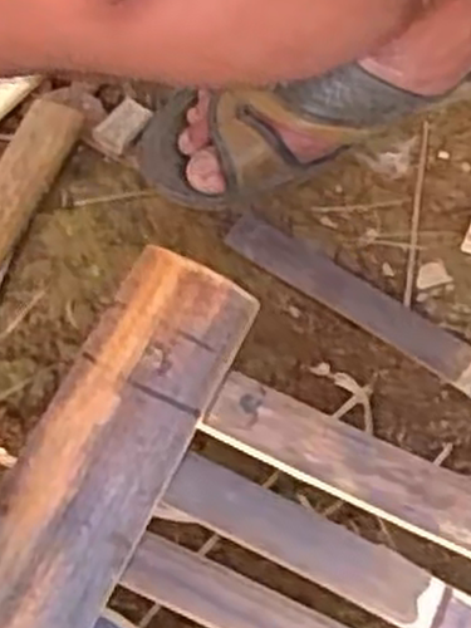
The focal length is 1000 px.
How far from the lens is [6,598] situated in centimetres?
37.5

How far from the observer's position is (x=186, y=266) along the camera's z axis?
0.423 m

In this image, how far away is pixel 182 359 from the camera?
0.410 metres

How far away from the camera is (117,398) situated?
0.402m

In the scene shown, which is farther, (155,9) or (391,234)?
(391,234)

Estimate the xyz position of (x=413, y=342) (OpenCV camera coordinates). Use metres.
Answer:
(0.102, 0.016, 0.577)

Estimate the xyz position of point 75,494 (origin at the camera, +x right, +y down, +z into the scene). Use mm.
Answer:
(-60, 67, 390)

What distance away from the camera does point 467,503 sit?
41.2 centimetres

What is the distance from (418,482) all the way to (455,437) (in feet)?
0.512

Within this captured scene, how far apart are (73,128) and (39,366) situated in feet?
0.510

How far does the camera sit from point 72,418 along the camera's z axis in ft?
1.315

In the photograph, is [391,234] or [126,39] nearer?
[126,39]

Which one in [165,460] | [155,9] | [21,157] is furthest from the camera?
[21,157]

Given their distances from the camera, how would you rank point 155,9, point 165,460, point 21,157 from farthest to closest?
1. point 21,157
2. point 165,460
3. point 155,9

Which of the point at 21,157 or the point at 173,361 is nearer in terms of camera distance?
the point at 173,361

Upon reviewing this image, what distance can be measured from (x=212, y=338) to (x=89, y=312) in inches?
7.00

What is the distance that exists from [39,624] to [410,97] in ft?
1.192

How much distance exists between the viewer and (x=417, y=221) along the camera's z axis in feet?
2.010

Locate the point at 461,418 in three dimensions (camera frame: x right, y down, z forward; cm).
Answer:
(12.6, 5.7, 56.6)

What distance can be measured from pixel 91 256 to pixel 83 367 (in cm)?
19.5

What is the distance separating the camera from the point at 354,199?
62.1 centimetres

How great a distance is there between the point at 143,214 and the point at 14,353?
0.119m

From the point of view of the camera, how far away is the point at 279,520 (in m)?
0.406
